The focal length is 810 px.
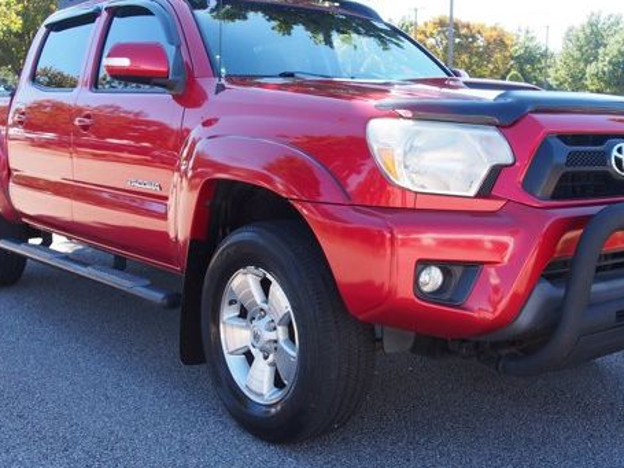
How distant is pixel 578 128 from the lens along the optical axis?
312 centimetres

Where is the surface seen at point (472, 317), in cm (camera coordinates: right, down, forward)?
(56, 29, 285)

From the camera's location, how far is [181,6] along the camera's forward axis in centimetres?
421

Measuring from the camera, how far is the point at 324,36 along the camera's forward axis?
4.53m

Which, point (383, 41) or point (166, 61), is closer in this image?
point (166, 61)

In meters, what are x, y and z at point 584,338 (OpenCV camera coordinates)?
(0.99, 0.38, 2.93)

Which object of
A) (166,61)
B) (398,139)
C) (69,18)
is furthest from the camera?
(69,18)

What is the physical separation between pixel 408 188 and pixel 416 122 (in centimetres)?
24

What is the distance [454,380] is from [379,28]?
87.4 inches

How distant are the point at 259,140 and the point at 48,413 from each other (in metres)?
1.65

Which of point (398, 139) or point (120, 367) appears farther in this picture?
point (120, 367)

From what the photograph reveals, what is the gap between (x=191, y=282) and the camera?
3881mm

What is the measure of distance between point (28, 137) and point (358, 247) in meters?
3.22

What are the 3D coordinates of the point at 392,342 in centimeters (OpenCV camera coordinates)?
(32, 43, 324)

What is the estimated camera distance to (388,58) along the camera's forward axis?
470cm

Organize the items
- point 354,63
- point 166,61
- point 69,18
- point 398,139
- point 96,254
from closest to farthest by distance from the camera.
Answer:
point 398,139, point 166,61, point 354,63, point 69,18, point 96,254

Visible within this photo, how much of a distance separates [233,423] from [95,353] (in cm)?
135

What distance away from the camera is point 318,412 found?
320cm

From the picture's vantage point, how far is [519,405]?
13.0 feet

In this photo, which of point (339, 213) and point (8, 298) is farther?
point (8, 298)

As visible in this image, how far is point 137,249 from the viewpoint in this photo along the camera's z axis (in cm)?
441

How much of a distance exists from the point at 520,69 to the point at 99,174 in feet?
233

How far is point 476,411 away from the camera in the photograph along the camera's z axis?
12.7ft
